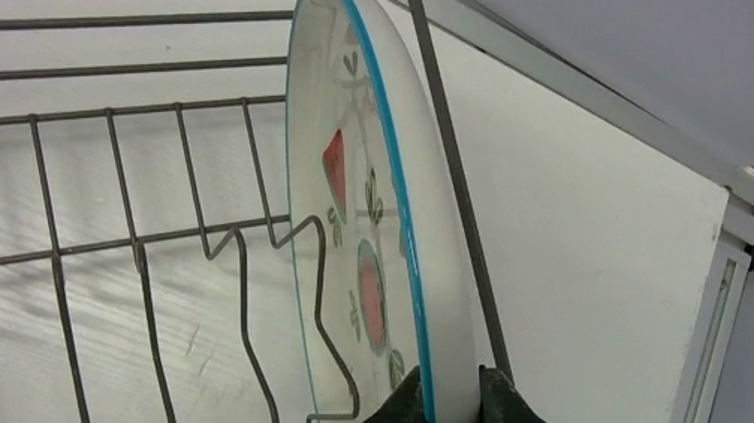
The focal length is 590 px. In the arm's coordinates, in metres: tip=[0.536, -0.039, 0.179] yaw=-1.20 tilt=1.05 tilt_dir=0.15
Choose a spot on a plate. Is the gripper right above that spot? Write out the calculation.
Plate: at (365, 157)
Where the gripper would land: (347, 383)
Offset right in the image ≈ -0.019 m (measured parallel to the ground, though from here the point appears right of the landing spot)
Offset up in the image ≈ 0.066 m
Image right, in the arm's axes = (cos(yaw), sin(yaw)) = (cos(-1.20), sin(-1.20)) = (0.362, -0.932)
Image up, in the arm's axes = (-sin(yaw), cos(yaw)) = (0.932, 0.362)
Move = offset right × image right + offset up × image up = -0.019 × (0.362, -0.932) + 0.066 × (0.932, 0.362) = (0.055, 0.042) m
Target = tip + move = (0.536, -0.039) + (0.055, 0.042) = (0.591, 0.003) m
Length of the move = √(0.055² + 0.042²) = 0.069 m
Lined up (within 0.02 m)? 0.069 ≥ 0.02, so no
